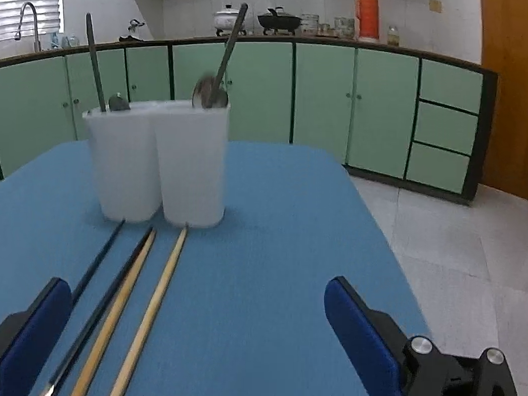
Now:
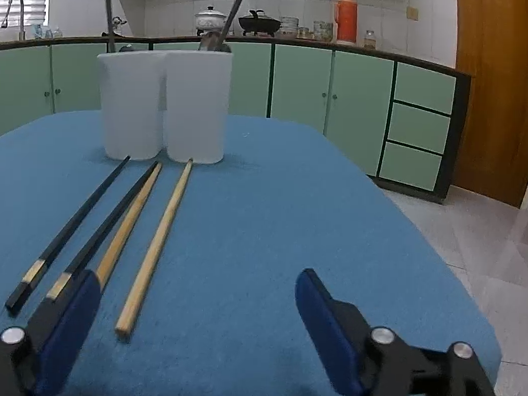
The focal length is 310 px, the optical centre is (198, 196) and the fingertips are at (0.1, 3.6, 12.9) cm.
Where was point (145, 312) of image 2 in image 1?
out of view
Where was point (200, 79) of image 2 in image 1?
[191, 140]
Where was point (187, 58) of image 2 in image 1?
[175, 120]
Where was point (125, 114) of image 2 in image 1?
[117, 178]
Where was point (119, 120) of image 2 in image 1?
[111, 182]
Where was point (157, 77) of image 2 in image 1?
[146, 139]
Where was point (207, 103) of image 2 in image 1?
[201, 168]
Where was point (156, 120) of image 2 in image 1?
[150, 179]
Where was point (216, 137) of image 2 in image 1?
[213, 197]
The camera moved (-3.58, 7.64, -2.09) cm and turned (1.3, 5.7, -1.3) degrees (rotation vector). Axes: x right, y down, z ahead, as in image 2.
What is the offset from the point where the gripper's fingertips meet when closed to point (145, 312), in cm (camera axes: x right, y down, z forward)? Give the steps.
In image 1: out of view, so can't triangulate
Depth by eye ≈ 14.5 cm
Right of the camera ≈ -2.7 cm
Down from the camera ≈ 5.8 cm
From the fingertips = (right, down, depth) - fingertips = (-2.7, 5.8, 14.5) - (0.1, 3.6, 12.9) = (-2.8, 2.2, 1.6) cm
Between the fingers? no
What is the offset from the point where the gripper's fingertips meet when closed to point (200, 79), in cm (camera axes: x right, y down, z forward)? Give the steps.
In image 1: (191, 140)
Lens distortion: too large to triangulate
Depth by eye ≈ 30.4 cm
Right of the camera ≈ 0.2 cm
Down from the camera ≈ -12.1 cm
From the fingertips = (right, down, depth) - fingertips = (0.2, -12.1, 30.4) - (0.1, 3.6, 12.9) = (0.1, -15.7, 17.5) cm
Between the fingers? no
